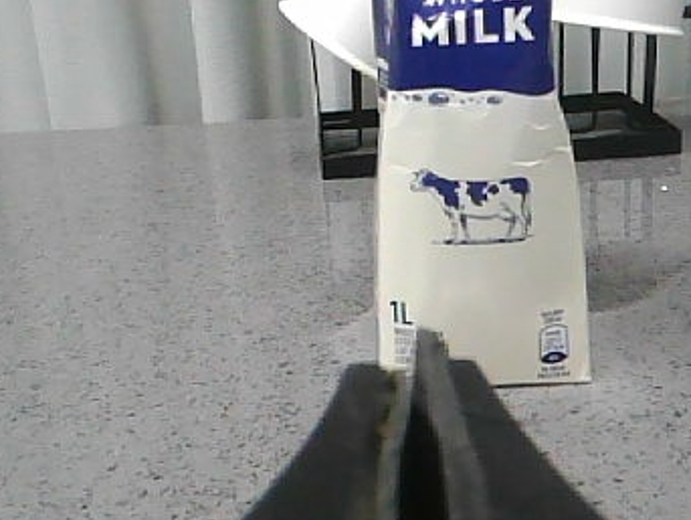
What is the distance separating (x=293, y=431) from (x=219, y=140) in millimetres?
420

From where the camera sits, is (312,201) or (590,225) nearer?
(590,225)

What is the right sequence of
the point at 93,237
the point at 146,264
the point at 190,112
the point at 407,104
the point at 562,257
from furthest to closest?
the point at 190,112
the point at 93,237
the point at 146,264
the point at 562,257
the point at 407,104

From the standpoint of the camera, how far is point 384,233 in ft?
1.076

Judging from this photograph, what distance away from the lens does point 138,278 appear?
1.577ft

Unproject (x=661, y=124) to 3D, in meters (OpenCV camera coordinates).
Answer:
(0.207, -0.088, 0.633)

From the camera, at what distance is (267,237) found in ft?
1.703

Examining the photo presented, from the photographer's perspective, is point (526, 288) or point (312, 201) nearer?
point (526, 288)

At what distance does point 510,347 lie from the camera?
1.113 feet

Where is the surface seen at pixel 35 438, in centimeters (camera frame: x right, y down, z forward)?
(-10.4, 5.9, 34.8)

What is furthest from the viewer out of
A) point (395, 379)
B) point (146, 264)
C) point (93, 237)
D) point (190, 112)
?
point (190, 112)

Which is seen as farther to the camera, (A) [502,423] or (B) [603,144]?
(B) [603,144]

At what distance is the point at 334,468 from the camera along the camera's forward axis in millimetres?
87

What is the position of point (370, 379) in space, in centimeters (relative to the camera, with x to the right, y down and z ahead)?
(0.3, 1.3, 10.8)

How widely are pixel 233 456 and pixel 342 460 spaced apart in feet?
0.799

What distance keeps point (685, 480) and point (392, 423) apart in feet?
0.729

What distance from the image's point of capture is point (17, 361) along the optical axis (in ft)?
1.331

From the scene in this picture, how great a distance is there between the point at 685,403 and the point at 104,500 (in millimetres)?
188

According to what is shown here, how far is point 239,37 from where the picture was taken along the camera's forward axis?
2.500 ft

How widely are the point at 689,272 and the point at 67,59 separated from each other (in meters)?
0.522

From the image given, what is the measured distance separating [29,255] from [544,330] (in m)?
0.294

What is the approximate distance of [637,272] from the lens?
43.8cm

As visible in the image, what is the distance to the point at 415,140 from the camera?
0.307 m
